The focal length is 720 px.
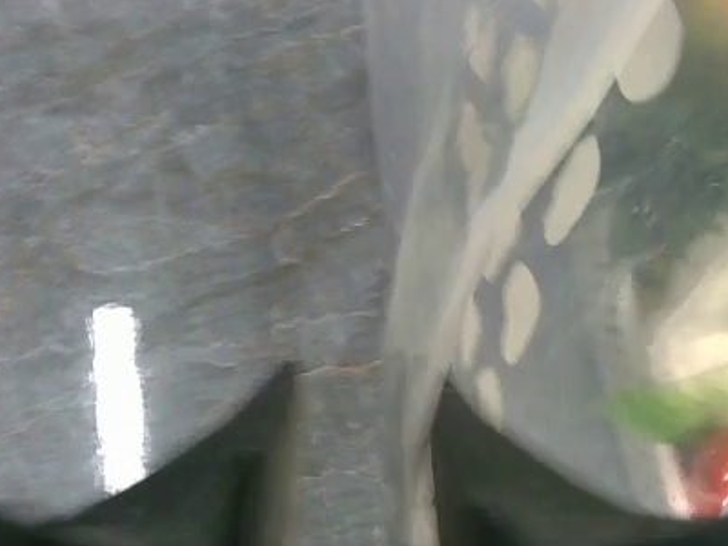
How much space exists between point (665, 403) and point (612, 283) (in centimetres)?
6.3

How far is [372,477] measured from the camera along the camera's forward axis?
0.389 meters

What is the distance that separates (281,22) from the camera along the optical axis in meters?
0.388

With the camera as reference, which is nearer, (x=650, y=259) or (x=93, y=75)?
(x=650, y=259)

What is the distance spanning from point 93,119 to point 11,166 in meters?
0.047

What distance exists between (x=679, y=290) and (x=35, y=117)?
0.316m

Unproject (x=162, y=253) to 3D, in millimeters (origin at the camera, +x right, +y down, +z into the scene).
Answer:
(-104, -10, 370)

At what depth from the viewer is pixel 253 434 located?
104 millimetres

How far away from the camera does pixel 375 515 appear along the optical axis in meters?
0.388

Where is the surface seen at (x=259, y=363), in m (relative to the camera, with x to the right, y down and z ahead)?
(-0.055, 0.048, 0.378)

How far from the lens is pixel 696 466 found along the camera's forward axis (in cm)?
30.6

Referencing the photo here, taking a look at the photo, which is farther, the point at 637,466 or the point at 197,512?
the point at 637,466

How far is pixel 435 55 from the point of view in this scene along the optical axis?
1.332 feet

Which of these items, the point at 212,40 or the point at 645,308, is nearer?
the point at 645,308

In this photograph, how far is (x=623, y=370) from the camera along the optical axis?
12.64 inches

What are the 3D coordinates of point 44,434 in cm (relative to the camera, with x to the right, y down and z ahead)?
(-16.0, 8.1, 35.5)

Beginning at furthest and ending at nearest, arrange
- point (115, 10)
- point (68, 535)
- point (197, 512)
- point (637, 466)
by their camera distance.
point (115, 10), point (637, 466), point (197, 512), point (68, 535)

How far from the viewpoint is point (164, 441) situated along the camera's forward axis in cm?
36.7

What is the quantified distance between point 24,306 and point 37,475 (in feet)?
0.279

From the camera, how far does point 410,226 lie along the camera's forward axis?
1.310 ft

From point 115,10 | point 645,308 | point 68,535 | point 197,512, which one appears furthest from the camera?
point 115,10

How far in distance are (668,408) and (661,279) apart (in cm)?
5.5

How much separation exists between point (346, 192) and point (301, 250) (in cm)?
4.1
